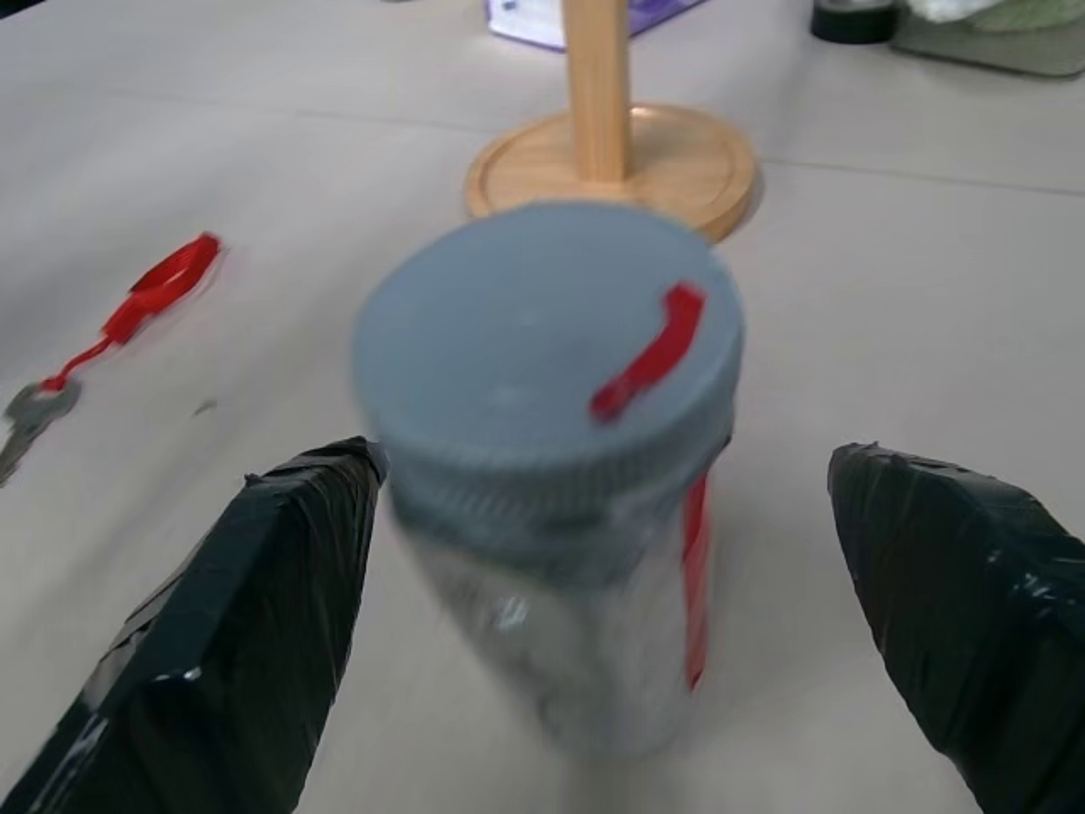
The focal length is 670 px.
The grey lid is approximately 0.050m in width.
